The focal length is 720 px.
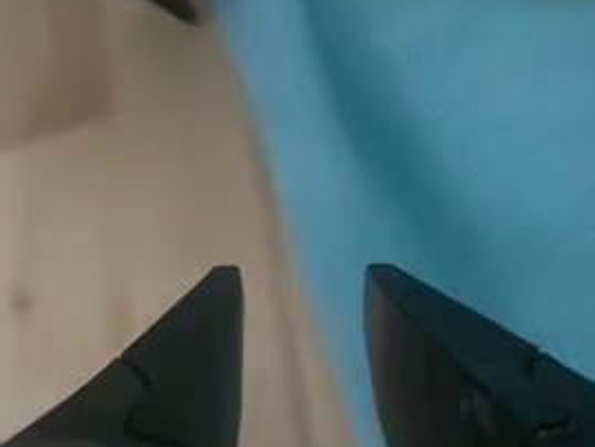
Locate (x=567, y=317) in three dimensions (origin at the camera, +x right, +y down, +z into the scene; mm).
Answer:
(54, 19, 153)

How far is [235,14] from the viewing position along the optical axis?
0.654ft

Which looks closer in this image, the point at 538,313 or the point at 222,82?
the point at 538,313

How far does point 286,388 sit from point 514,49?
9.6 cm

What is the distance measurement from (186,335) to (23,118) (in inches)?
6.31

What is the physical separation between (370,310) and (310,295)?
0.069 metres

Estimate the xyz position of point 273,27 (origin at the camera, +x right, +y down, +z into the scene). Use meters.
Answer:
(-0.007, -0.054, 0.193)

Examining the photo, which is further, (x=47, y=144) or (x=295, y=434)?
(x=47, y=144)

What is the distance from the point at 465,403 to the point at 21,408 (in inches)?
5.78

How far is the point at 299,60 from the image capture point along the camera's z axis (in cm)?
18.8

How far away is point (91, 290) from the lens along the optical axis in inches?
7.48

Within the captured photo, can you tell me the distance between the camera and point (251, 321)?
0.573ft

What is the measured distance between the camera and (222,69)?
198mm

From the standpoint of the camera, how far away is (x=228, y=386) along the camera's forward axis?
7.9 centimetres

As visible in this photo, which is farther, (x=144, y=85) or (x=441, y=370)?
(x=144, y=85)

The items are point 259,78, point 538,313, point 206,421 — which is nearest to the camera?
point 206,421

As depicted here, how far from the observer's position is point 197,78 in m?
0.200

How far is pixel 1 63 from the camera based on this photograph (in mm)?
225

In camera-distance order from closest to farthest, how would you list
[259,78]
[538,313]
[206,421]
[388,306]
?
[206,421] → [388,306] → [538,313] → [259,78]

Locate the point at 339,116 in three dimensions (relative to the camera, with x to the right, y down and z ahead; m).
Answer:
(0.010, -0.027, 0.180)

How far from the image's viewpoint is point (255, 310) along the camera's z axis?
0.574 feet

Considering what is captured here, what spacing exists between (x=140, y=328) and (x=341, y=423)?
56 mm

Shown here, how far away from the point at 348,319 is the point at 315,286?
0.011 metres
